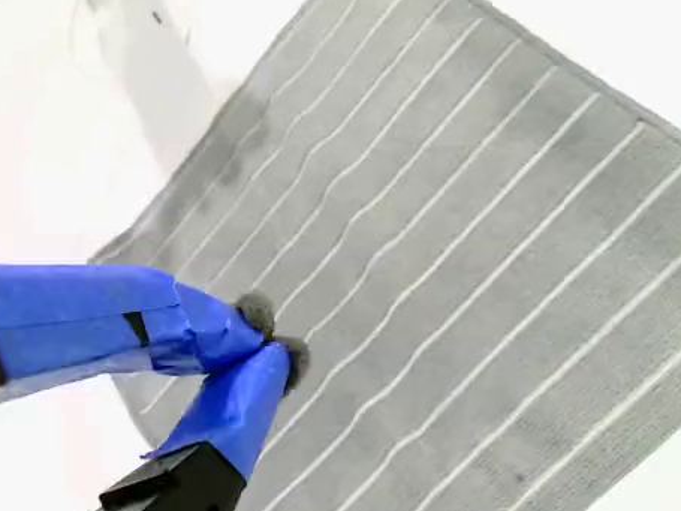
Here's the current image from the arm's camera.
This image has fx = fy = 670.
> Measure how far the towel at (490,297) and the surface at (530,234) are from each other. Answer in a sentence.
distance from the towel at (490,297) to the surface at (530,234) is roughly 31 millimeters
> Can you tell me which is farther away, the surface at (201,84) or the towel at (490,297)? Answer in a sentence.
Out of the surface at (201,84) and the towel at (490,297), the one further from the camera is the surface at (201,84).
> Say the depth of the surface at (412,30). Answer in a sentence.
The surface at (412,30) sits 347 millimeters from the camera.
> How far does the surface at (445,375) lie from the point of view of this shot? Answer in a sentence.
Looking through the camera, the surface at (445,375) is about 288 millimeters away.
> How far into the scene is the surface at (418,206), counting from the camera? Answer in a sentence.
Looking through the camera, the surface at (418,206) is about 318 millimeters away.
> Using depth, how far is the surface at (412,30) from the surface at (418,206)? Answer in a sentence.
The surface at (412,30) and the surface at (418,206) are 94 millimeters apart.
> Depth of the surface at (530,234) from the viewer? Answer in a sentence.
The range from the camera to the surface at (530,234) is 287 millimeters.
